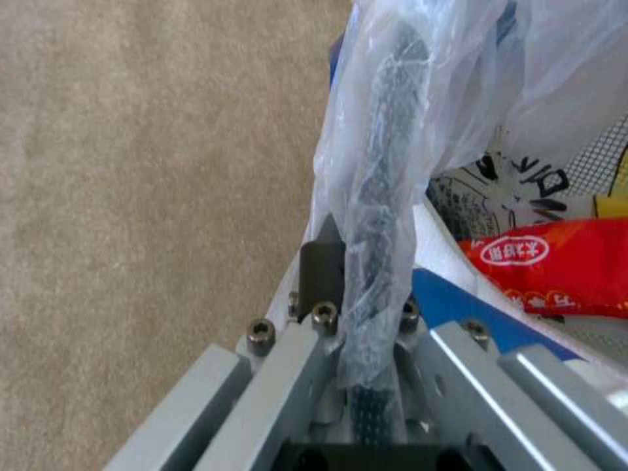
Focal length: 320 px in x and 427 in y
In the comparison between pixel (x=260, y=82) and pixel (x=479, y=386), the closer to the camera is pixel (x=479, y=386).
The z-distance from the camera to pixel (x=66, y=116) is 46.8 cm.
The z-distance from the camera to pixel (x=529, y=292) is 20.9 cm.
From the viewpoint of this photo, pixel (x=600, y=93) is 17.2 cm away.
